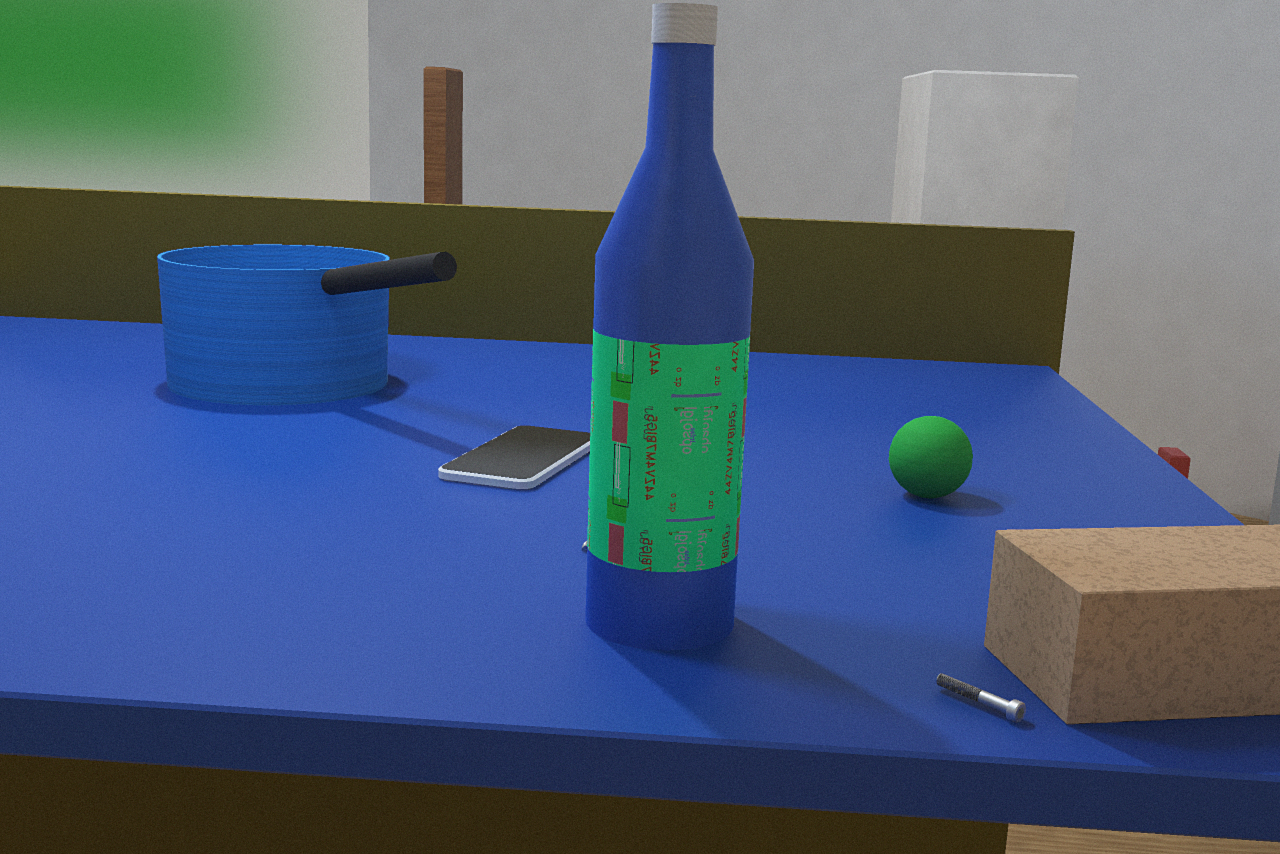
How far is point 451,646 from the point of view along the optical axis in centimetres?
63.4

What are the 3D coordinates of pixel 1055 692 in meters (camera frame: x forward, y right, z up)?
(0.584, 0.184, -0.117)

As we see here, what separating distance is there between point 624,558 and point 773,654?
0.283ft

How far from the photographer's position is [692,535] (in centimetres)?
62.8

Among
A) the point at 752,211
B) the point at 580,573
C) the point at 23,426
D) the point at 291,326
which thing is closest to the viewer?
the point at 580,573

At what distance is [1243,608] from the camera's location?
57.5 centimetres

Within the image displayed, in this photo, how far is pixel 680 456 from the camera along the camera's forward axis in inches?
24.27

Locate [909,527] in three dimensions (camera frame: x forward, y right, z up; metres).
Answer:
(0.846, 0.173, -0.064)

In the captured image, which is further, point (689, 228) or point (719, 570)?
point (719, 570)

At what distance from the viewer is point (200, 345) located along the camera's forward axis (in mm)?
1111

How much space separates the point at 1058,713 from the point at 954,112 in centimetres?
151.8

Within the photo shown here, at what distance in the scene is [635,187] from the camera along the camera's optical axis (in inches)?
24.09

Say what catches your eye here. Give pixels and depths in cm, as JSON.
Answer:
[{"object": "bolt", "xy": [984, 697], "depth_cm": 58.5}, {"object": "pot", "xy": [282, 320], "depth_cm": 110.0}]

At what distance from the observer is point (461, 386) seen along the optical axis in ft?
3.999

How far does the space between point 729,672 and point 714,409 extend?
0.404 ft

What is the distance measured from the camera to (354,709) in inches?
22.24

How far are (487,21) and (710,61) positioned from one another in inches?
200.95

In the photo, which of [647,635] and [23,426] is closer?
[647,635]
